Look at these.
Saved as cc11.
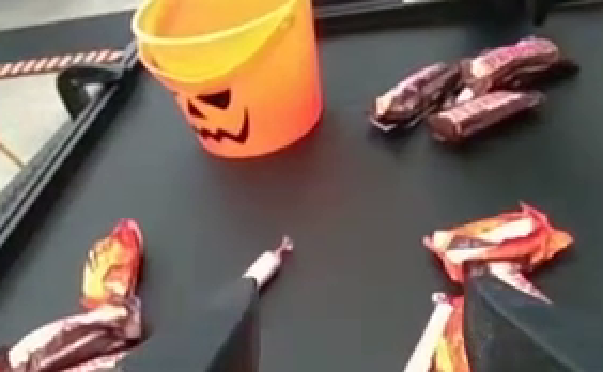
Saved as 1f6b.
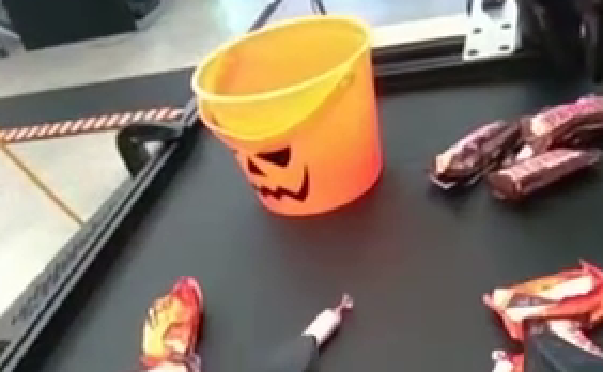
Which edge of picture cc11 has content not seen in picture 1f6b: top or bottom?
Bottom.
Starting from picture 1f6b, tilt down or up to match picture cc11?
Down.
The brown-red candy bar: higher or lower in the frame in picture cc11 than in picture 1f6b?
Higher.
